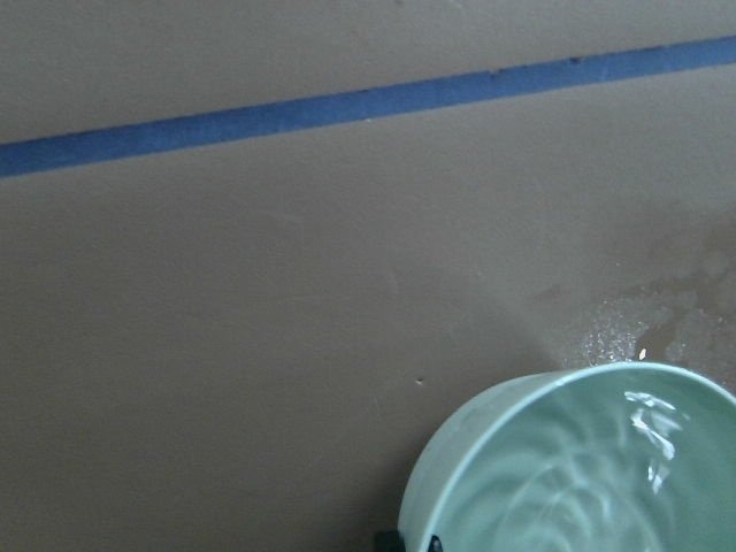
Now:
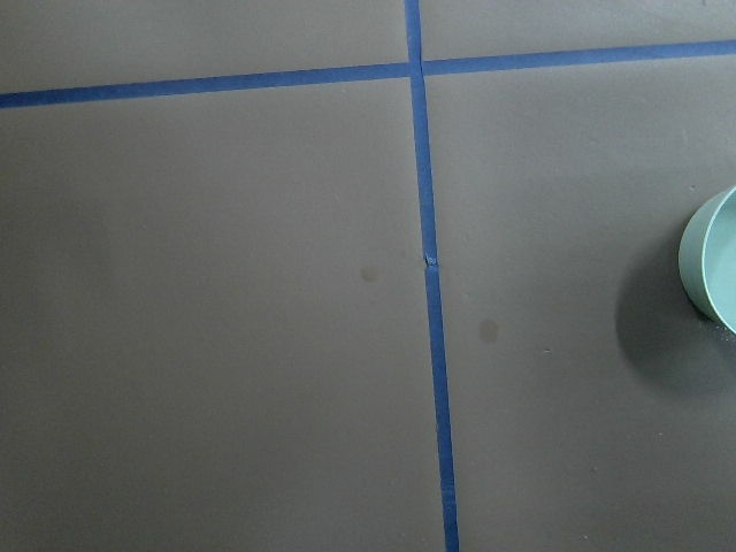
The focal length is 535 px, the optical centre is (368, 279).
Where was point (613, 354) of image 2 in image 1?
out of view
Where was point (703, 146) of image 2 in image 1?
[431, 298]
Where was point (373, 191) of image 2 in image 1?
out of view
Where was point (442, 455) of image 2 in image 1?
out of view
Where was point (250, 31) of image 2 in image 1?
out of view
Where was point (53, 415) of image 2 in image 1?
out of view
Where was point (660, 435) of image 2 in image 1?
out of view
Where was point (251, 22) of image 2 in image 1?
out of view
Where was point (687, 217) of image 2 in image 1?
[417, 443]
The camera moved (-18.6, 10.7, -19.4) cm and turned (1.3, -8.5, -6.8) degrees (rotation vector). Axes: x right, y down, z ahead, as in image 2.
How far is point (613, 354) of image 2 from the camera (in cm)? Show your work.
Match in image 1: out of view, so can't triangulate
Estimated depth ≈ 37.8 cm
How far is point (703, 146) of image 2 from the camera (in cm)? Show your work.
Match in image 1: (431, 298)
Lens distortion: small
Without the rotation = (431, 298) rotated by (-1.3, 8.5, 6.8) degrees = (510, 323)
Disparity in x = 510 - 703 = -193 px
Pixels from centre = 510 - 368 = 142 px
Depth = (focal length × move right - pixels from centre × move ahead) / disparity = (535 × (-18.6) - 142 × (-19.4)) / (-193) = (-9951 - (-2754.8)) / (-193) = -7196.2 / (-193) = 37.3 cm
